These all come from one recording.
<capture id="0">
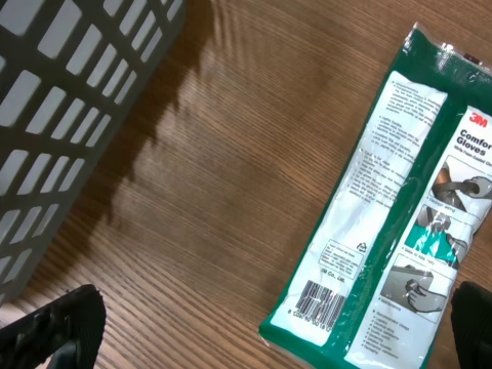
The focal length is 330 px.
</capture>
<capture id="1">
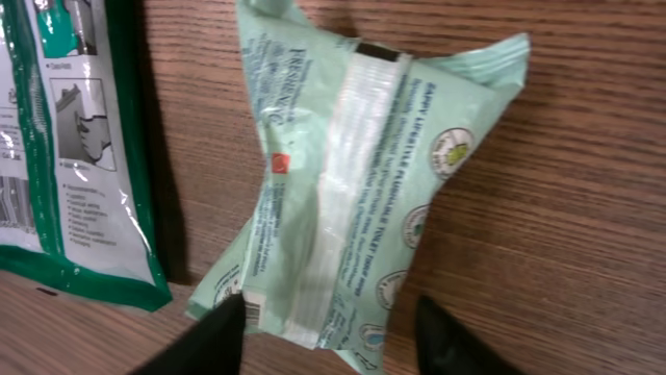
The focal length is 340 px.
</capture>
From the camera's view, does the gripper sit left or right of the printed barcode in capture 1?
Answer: right
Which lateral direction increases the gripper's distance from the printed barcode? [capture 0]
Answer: left
